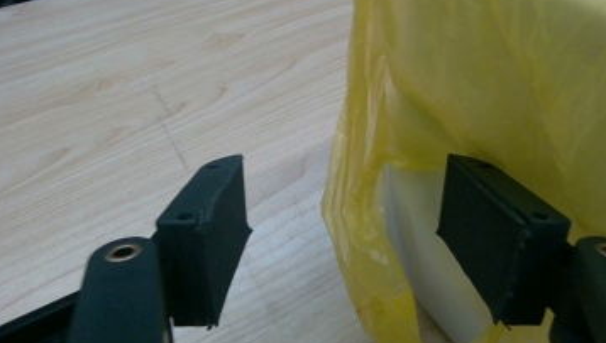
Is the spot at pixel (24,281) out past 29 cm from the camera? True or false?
False
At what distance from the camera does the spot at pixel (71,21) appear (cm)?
36.8 cm
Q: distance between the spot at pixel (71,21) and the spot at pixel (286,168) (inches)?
11.4 in
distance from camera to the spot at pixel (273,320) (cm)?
18.0 cm
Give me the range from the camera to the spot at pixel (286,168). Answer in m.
0.240 m
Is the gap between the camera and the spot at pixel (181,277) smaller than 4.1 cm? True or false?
False
